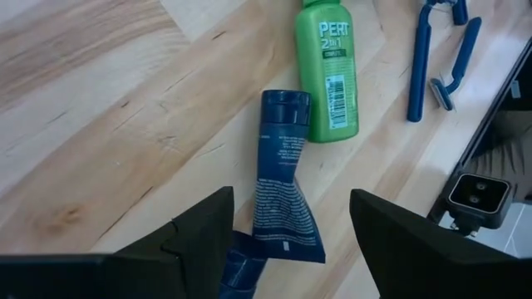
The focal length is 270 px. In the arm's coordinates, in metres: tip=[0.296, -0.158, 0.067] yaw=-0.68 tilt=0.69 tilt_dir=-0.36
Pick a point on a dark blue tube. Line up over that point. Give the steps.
Dark blue tube: pixel (283, 193)
Spot straight below the gripper: (224, 174)
Offset right in the picture ~ 0.020 m
Offset up in the picture ~ -0.008 m
Picture right, in the arm's axes = (cos(yaw), sin(yaw)) = (cos(-0.68), sin(-0.68)) = (0.778, -0.629)
Picture up, in the arm's axes = (-sin(yaw), cos(yaw)) = (0.629, 0.778)
Move = offset right * picture right + offset up * picture up = 0.020 * (0.778, -0.629) + (-0.008) * (0.629, 0.778) = (0.011, -0.019) m
New position = tip + move = (0.296, -0.158) + (0.011, -0.019) = (0.307, -0.177) m
Distance to move = sqrt(0.011**2 + (-0.019)**2) = 0.022 m
Already lined up (within 0.02 m)? 0.022 >= 0.02, so no
